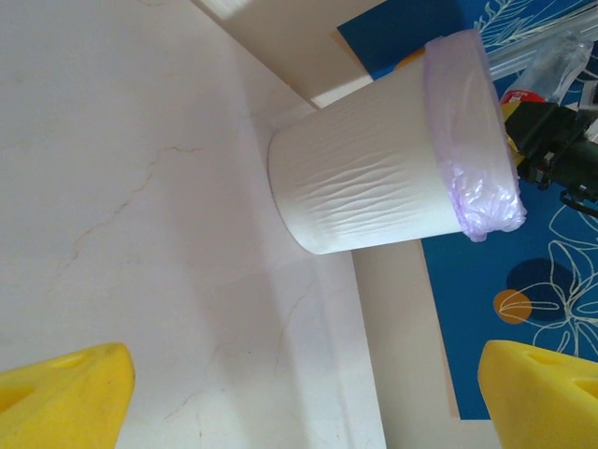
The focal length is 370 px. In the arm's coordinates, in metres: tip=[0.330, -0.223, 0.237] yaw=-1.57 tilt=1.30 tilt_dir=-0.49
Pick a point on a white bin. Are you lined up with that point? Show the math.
White bin: pixel (356, 177)
Where the gripper would land if it went straight down: left of the image
Gap right in the image ~ 0.261 m
Gap up in the image ~ 0.279 m
Image right, in the arm's axes = (cos(yaw), sin(yaw)) = (cos(-1.57), sin(-1.57)) = (0.001, -1.000)
Image up, in the arm's axes = (-sin(yaw), cos(yaw)) = (1.000, 0.001)
Move = gap right * image right + gap up * image up = 0.261 * (0.001, -1.000) + 0.279 * (1.000, 0.001) = (0.279, -0.261) m
Target = tip + move = (0.330, -0.223) + (0.279, -0.261) = (0.609, -0.484) m
Distance to move = sqrt(0.279**2 + (-0.261)**2) = 0.382 m
Lined up (within 0.02 m)? 0.382 >= 0.02, so no
